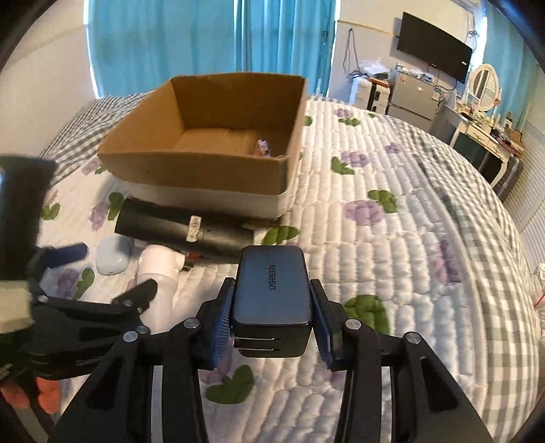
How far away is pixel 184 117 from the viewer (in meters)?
0.31

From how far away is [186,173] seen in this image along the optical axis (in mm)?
171

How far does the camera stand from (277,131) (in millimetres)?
316

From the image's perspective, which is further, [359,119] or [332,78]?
[332,78]

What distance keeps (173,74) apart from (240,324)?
1522mm

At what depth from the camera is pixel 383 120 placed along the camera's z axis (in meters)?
0.37

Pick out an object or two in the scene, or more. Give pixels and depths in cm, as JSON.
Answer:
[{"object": "dark UGREEN charger", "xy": [273, 290], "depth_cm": 10.1}, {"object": "quilted floral bedspread", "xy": [392, 239], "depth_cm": 18.0}]

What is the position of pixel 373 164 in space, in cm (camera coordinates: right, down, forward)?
(15.1, -9.7, 27.6)

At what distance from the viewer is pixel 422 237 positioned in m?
0.17

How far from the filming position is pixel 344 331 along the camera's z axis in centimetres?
7.1

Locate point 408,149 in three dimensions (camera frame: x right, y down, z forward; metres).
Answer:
(0.255, -0.149, 0.313)

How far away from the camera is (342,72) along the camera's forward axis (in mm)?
1427

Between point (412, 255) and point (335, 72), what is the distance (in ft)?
6.55

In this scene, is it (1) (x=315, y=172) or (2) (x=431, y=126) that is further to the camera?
(2) (x=431, y=126)

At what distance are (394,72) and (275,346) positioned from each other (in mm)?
1803

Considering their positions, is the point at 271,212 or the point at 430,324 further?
the point at 271,212

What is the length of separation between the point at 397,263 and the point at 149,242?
22.9 centimetres

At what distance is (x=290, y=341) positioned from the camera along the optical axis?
0.09m
